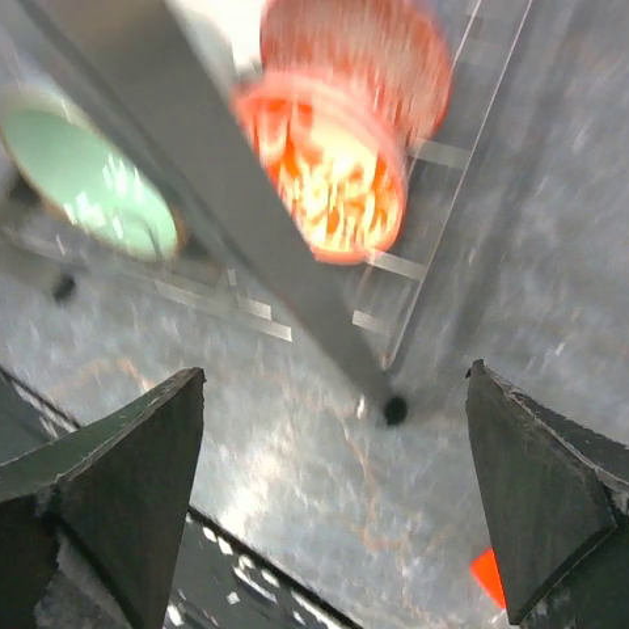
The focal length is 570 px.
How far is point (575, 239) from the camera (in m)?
0.358
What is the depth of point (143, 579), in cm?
10.2
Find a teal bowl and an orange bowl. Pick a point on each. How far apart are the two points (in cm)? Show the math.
Teal bowl: at (98, 193), depth ≈ 35.7 cm
Orange bowl: at (325, 147), depth ≈ 34.0 cm
Offset in the image plane ≈ 14.6 cm
Depth offset = 35.7 - 34.0 = 1.7 cm
Total distance = sqrt(offset in the image plane^2 + depth offset^2) = sqrt(14.6^2 + 1.7^2) = 14.7 cm
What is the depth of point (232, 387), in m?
0.373
